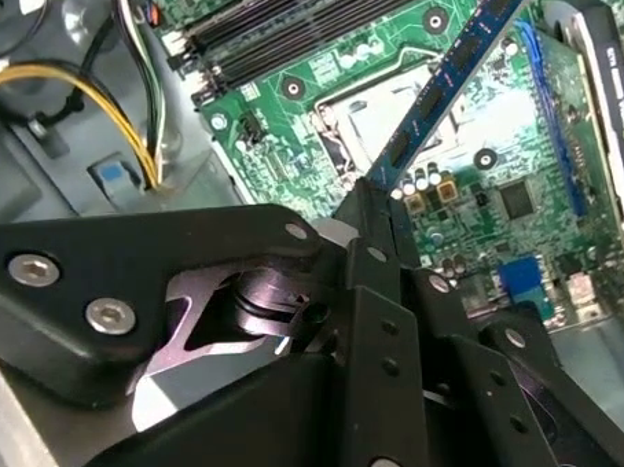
[request] Work out how far the point at (136,246) is from the camera's viewpoint. In mm, please. Tell me briefly.
[reply] It's about 88 millimetres away.
[request] Work out how far the point at (615,102) is from the camera's viewpoint. In mm, please. Tell me briefly.
[reply] It's about 196 millimetres away.
[request] Work out how far the point at (413,84) is from the camera's viewpoint. In mm, please. Tell me briefly.
[reply] It's about 264 millimetres away.
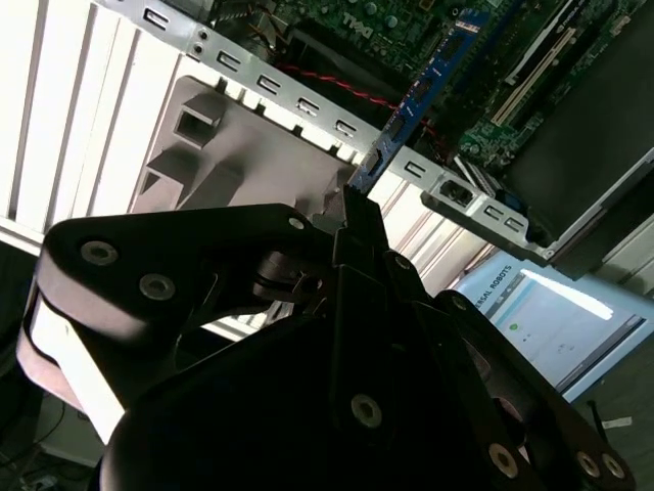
[request] Work out how far the point at (631,418) is from the camera's viewpoint. In mm, please. Tell me briefly.
[reply] It's about 1819 millimetres away.
[request] Work out how far the point at (281,71) is from the camera's viewpoint. In mm, please. Tell me briefly.
[reply] It's about 205 millimetres away.
[request] Work out how far the point at (77,61) is from the camera's viewpoint. In mm, please. Tell me briefly.
[reply] It's about 362 millimetres away.
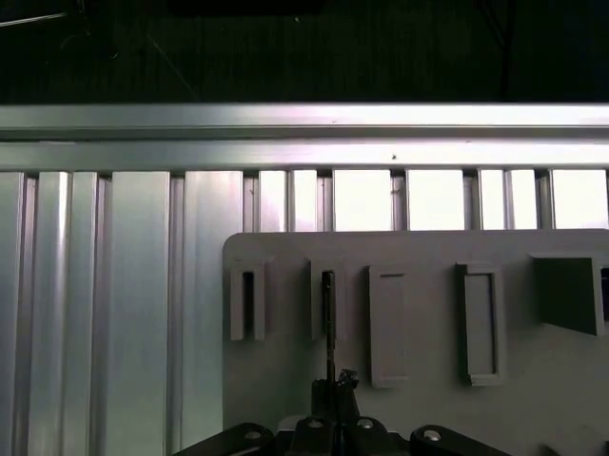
[request] Work out how far the point at (72,341) is from the camera's viewpoint. In mm, please. Tell me briefly.
[reply] It's about 194 millimetres away.
[request] Work out how far the point at (477,138) is from the camera's viewpoint. In mm, please. Tell me briefly.
[reply] It's about 205 millimetres away.
[request] Work out how far the point at (411,117) is from the camera's viewpoint. In mm, please. Tell me briefly.
[reply] It's about 203 millimetres away.
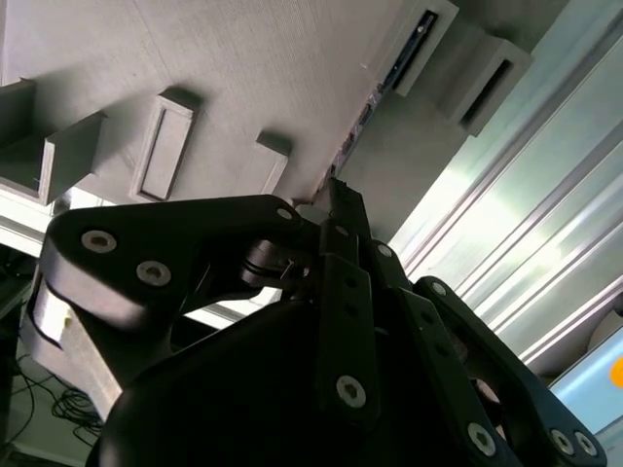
[request] Work out how far the point at (36,289) is from the camera's viewpoint. In mm, please. Tell me briefly.
[reply] It's about 76 millimetres away.
[request] Work out how far the point at (349,161) is from the camera's viewpoint. In mm, please. Tell me briefly.
[reply] It's about 193 millimetres away.
[request] Work out how far the point at (255,87) is from the camera's viewpoint. In mm, please. Tell me briefly.
[reply] It's about 175 millimetres away.
